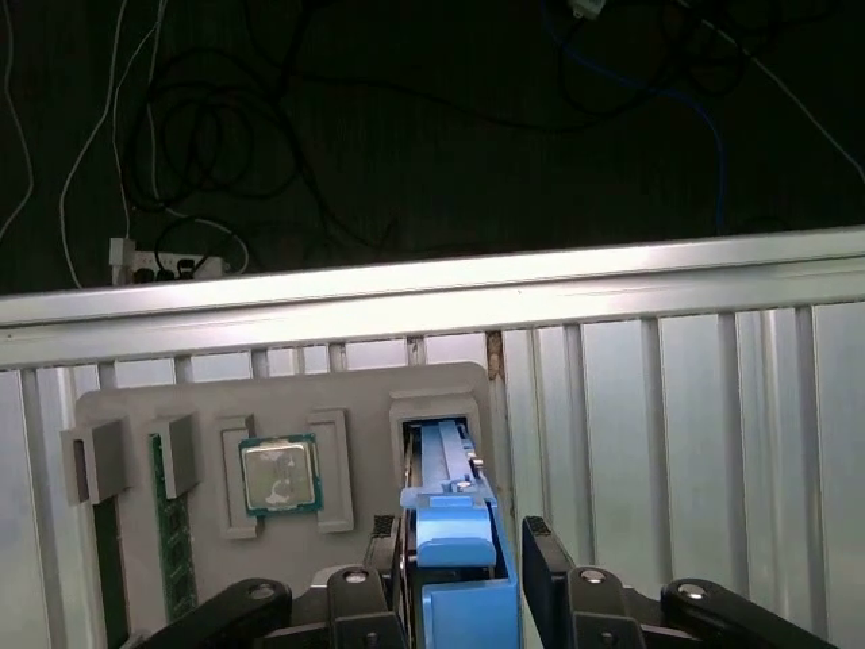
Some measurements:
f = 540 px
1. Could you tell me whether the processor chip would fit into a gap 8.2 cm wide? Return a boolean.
true
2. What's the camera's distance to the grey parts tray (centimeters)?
26.2 cm
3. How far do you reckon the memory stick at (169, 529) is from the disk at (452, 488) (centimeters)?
17.2 cm
